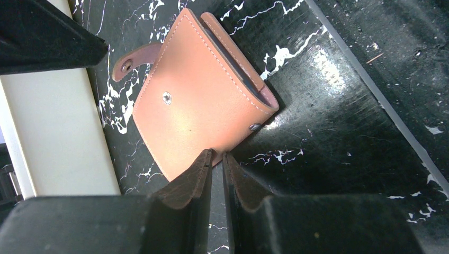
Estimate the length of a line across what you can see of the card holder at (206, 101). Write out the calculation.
Real span ≈ 8.8 cm
Opposite edges: (149, 44), (230, 150)
Span in pixels = √((230 - 149)² + (150 - 44)²) = 133 px
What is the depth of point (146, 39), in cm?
18.5
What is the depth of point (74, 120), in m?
0.25
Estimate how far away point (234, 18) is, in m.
0.13
